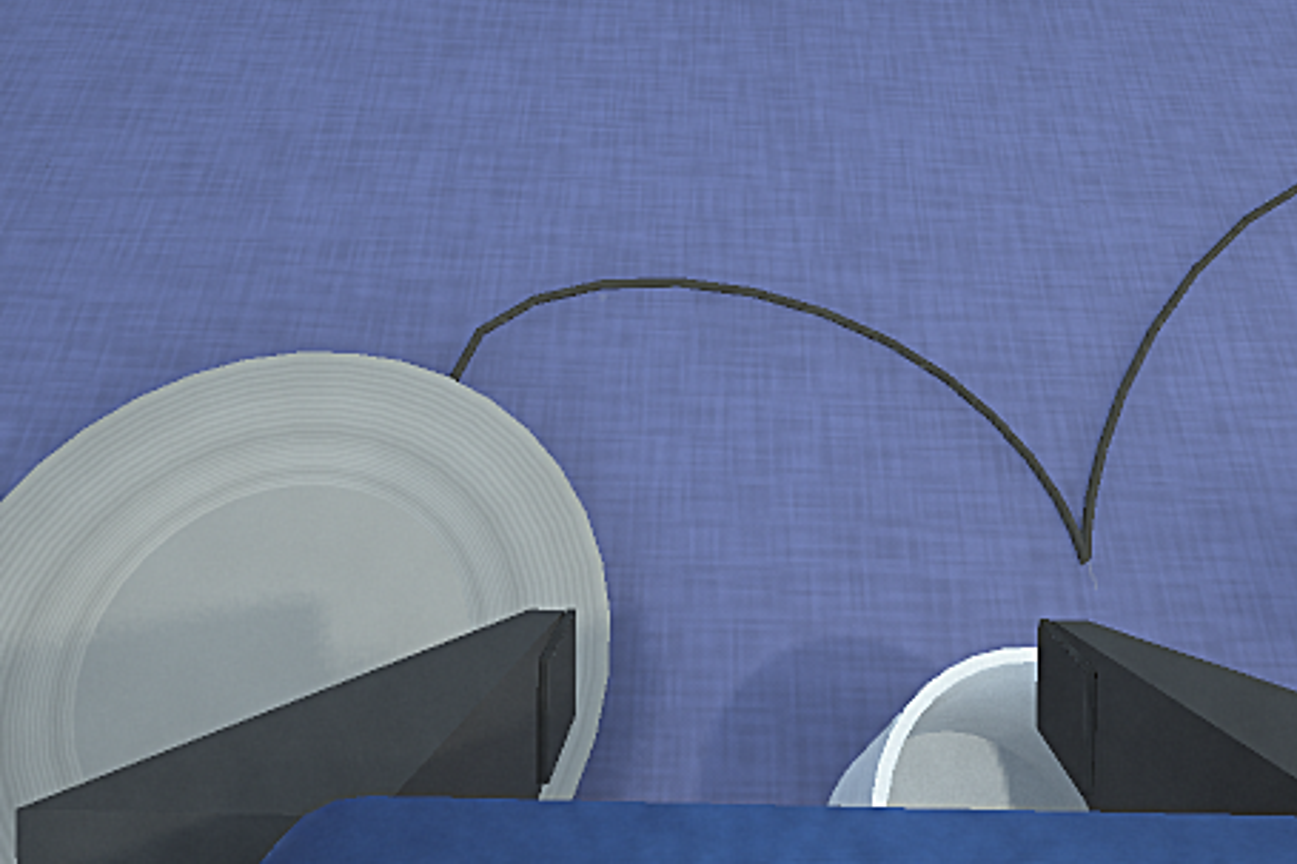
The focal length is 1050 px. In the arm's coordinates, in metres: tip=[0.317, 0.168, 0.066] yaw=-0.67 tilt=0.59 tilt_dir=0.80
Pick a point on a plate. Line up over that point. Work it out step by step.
Plate: pixel (272, 560)
Where the gripper would land: (735, 808)
Error right in the image ≈ -0.135 m
Error up in the image ≈ 0.061 m
Image right, in the arm's axes = (cos(yaw), sin(yaw)) = (cos(-0.67), sin(-0.67)) = (0.784, -0.621)
Image up, in the arm's axes = (-sin(yaw), cos(yaw)) = (0.621, 0.784)
Move = error right × image right + error up × image up = -0.135 × (0.784, -0.621) + 0.061 × (0.621, 0.784) = (-0.068, 0.132) m
New position = tip + move = (0.317, 0.168) + (-0.068, 0.132) = (0.249, 0.300) m
Length of the move = √((-0.068)² + 0.132²) = 0.148 m
Already lined up (within 0.02 m)? 0.148 ≥ 0.02, so no
